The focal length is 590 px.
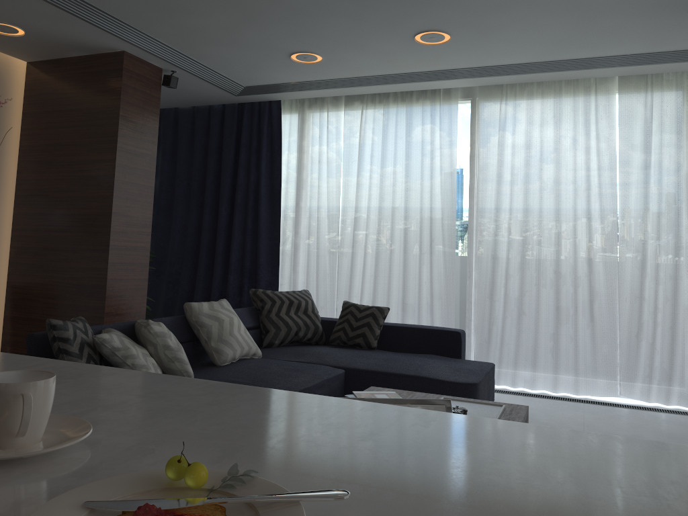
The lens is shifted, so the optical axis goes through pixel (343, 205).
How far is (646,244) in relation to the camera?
4563mm

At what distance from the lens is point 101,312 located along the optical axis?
444cm

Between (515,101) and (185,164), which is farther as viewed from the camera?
(185,164)

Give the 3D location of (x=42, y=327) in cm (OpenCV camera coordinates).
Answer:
(-235, 96, 464)

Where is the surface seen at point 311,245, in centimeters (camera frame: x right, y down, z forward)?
(-31, 39, 572)

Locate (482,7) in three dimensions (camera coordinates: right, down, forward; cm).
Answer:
(83, -119, 357)

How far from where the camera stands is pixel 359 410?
98cm

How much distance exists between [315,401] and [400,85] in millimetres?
4471

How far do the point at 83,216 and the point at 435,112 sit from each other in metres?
3.09

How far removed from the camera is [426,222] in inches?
211

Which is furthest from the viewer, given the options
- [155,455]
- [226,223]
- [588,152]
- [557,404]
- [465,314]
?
[226,223]

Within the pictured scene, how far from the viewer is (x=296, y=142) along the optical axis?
594 cm

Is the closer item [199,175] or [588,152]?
[588,152]

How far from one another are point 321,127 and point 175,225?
6.16 feet

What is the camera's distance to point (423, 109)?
17.8 feet

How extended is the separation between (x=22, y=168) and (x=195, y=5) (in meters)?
2.29

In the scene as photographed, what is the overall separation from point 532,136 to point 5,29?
4.14 meters

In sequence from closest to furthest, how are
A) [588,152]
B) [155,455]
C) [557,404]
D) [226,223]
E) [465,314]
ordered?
[155,455] < [557,404] < [588,152] < [465,314] < [226,223]

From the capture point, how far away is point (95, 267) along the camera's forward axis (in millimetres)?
4503

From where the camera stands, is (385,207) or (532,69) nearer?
(532,69)

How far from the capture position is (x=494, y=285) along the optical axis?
16.3 feet

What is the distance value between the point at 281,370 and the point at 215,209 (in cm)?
286

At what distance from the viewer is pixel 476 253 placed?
5.08 metres
